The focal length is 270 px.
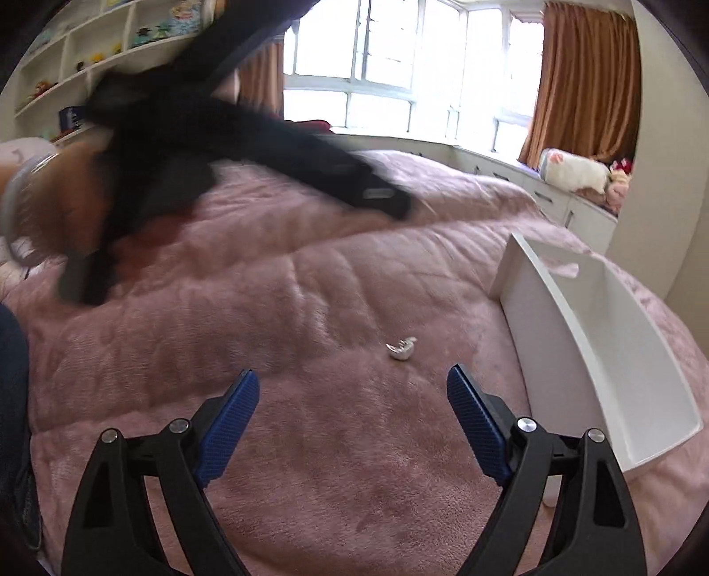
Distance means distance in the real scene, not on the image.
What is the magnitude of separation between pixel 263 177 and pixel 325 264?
0.605m

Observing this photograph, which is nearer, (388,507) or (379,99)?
(388,507)

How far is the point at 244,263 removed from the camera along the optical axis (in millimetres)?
338

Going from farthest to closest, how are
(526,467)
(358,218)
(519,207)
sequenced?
(519,207), (358,218), (526,467)

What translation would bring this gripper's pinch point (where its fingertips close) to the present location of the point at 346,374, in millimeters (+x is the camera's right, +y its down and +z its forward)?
(-8, 35, 107)

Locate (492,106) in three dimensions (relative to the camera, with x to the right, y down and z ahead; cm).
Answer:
(132.4, -180.4, 189.2)

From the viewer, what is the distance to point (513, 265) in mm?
298

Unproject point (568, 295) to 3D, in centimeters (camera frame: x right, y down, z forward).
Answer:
(32.5, 0.1, 31.9)

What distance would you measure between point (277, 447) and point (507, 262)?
329 millimetres

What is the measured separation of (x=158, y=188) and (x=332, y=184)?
79 mm

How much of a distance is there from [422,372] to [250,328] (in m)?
0.174

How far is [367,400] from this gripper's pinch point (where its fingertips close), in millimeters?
103

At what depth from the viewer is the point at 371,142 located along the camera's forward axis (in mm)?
1609

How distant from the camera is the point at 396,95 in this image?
2031mm

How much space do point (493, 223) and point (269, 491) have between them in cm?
58.4

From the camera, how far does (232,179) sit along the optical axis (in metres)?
0.771

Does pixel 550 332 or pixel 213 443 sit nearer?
pixel 213 443

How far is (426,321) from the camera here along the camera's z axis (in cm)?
29.1

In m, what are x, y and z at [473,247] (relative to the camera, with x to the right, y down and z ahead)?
(0.194, -0.078, 0.408)

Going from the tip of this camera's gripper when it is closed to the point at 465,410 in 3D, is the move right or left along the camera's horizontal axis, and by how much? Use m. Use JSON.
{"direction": "right", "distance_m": 0.041}

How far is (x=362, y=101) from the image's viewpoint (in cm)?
198.4

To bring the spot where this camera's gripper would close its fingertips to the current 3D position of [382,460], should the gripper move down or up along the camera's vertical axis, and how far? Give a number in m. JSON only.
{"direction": "down", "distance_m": 0.090}

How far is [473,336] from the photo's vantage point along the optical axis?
0.908ft

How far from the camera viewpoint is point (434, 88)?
2118 mm

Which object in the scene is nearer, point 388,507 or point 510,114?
point 388,507

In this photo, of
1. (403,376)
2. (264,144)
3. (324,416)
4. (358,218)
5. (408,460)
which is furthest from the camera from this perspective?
(358,218)

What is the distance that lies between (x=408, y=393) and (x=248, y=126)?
0.729 ft
